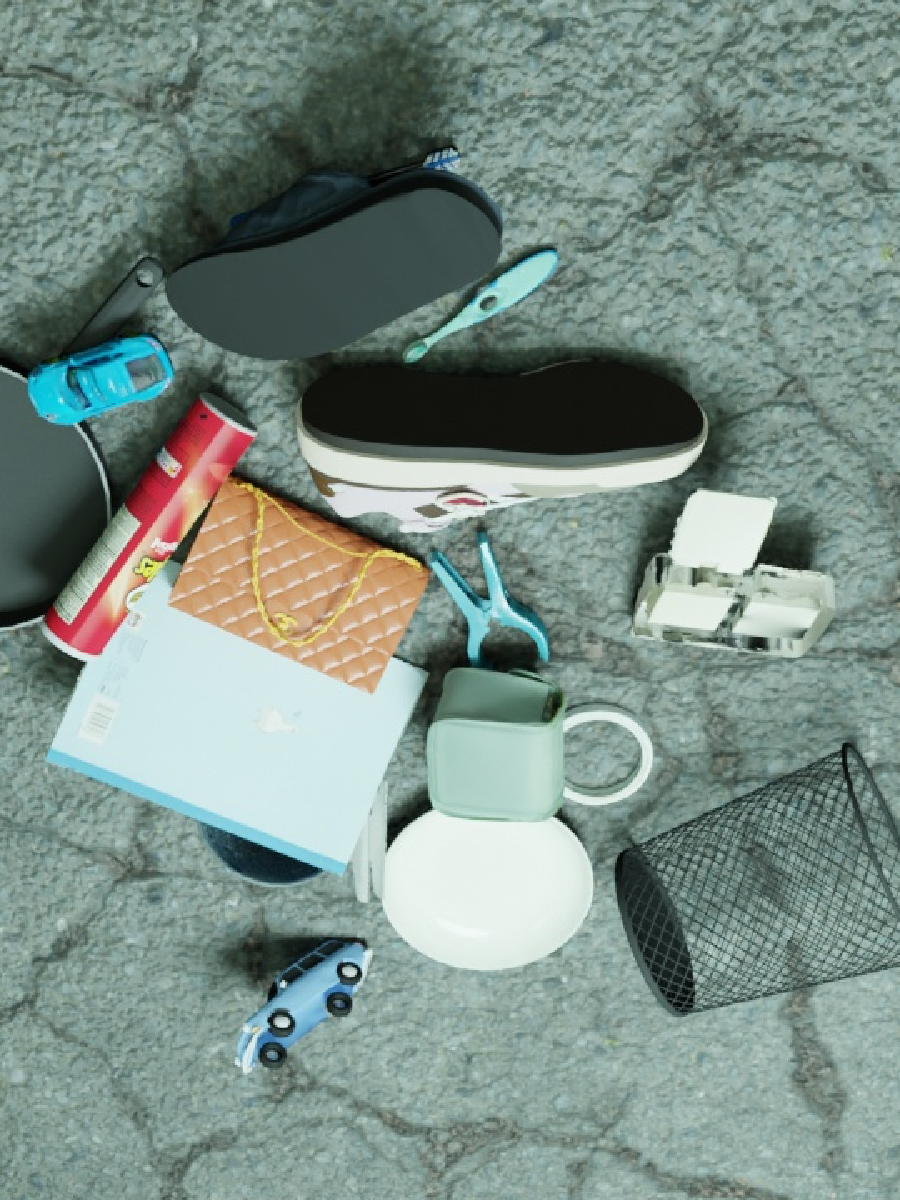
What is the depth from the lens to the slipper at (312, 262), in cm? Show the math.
Opposite edges: (194, 331), (496, 207)
True size across the view ≈ 22.1 cm
Size in the image = √((496 - 194)² + (331 - 207)²) = 326 px
Focal length ≈ 1530 px
Distance from the camera = focal length × true size / size in the image = 1530 × 22.1 / 326 = 103.7 cm
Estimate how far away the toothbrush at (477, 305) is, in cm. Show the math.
Opposite edges: (403, 361), (558, 254)
True size across the view ≈ 13.5 cm
Size in the image = √((558 - 403)² + (361 - 254)²) = 188 px
Distance from the camera = focal length × true size / size in the image = 1530 × 13.5 / 188 = 109.9 cm
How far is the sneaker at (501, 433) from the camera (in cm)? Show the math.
Opposite edges: (299, 449), (706, 441)
True size across the view ≈ 29.7 cm
Size in the image = √((706 - 299)² + (449 - 441)²) = 407 px
Distance from the camera = focal length × true size / size in the image = 1530 × 29.7 / 407 = 111.6 cm
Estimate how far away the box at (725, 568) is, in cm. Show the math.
Opposite edges: (637, 589), (834, 588)
True size across the view ≈ 14.7 cm
Size in the image = √((834 - 637)² + (589 - 588)²) = 197 px
Distance from the camera = focal length × true size / size in the image = 1530 × 14.7 / 197 = 114.2 cm
